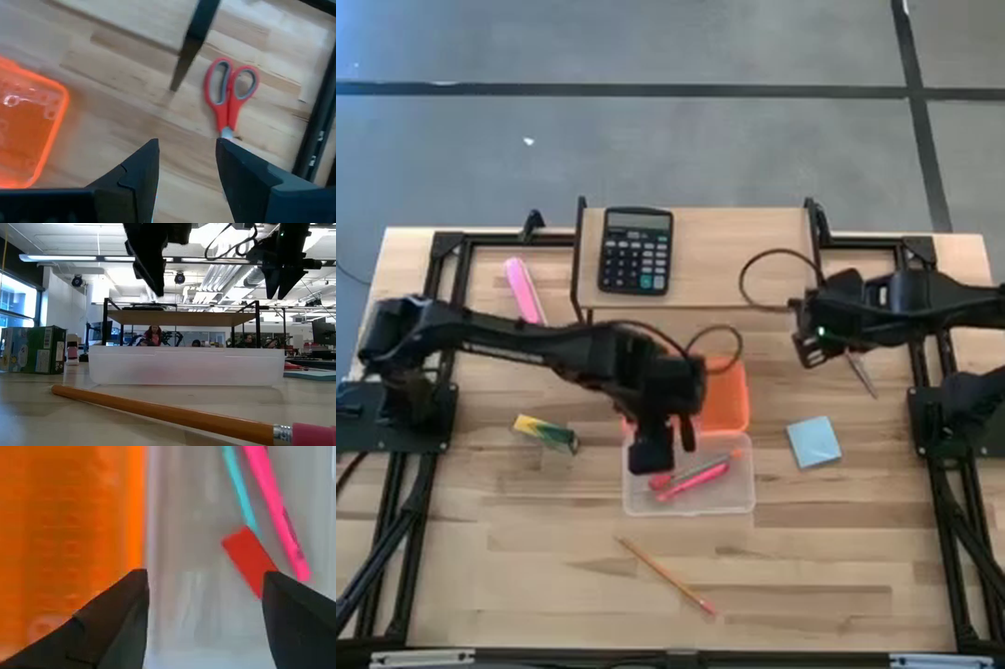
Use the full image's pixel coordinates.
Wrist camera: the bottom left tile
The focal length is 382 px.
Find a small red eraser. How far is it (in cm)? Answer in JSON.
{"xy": [250, 558], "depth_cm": 23.9}
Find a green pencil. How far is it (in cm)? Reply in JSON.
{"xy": [226, 449], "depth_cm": 24.5}
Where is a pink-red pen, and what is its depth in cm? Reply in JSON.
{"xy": [267, 473], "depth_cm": 23.6}
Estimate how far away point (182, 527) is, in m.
0.25
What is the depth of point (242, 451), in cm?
24.8
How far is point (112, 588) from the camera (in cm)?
9.1
